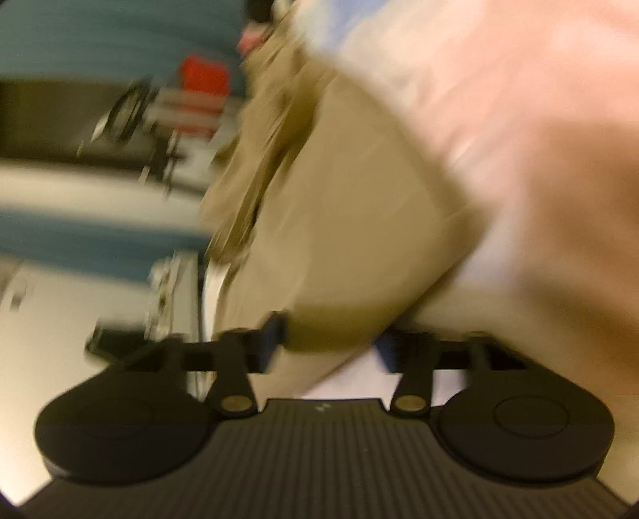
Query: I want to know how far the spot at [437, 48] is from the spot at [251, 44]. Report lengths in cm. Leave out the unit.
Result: 113
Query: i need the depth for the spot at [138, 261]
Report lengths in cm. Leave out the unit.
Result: 170
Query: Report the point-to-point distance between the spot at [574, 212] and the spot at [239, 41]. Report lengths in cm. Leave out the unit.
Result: 146
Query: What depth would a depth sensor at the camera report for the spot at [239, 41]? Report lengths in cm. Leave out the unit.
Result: 108
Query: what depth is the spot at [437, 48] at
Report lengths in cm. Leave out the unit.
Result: 12
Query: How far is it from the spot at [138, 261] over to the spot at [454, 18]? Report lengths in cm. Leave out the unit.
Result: 207
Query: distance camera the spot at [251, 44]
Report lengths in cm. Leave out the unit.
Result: 94
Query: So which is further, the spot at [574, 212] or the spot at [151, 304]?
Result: spot at [151, 304]
